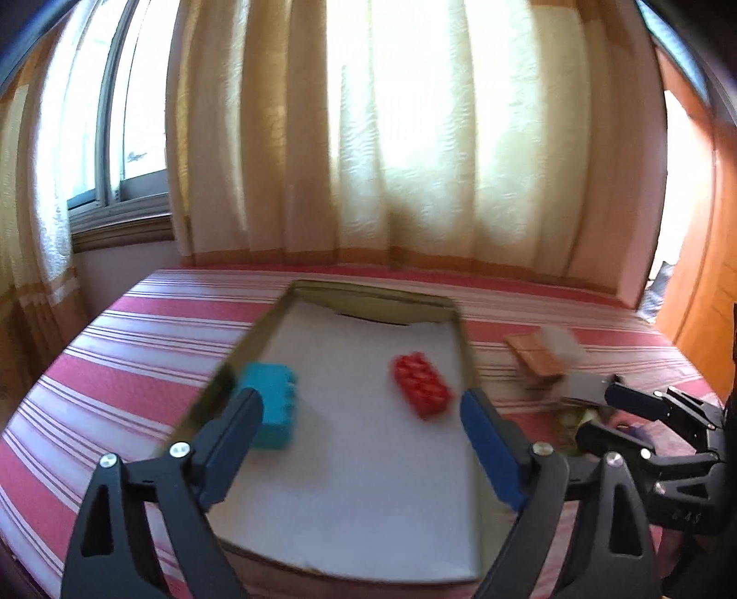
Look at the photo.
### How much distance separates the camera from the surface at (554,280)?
Approx. 21.1 inches.

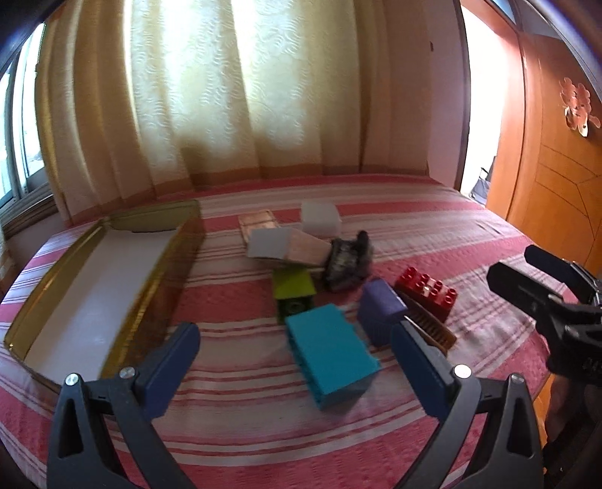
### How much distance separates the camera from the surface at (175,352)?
Approx. 3.1 inches.

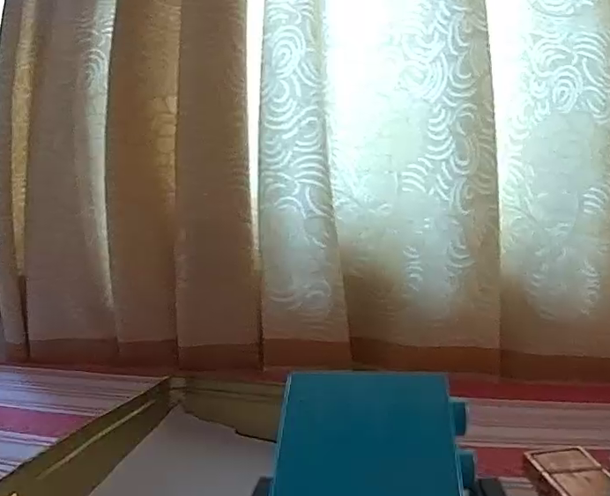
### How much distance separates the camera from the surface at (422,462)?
Approx. 3.9 inches.

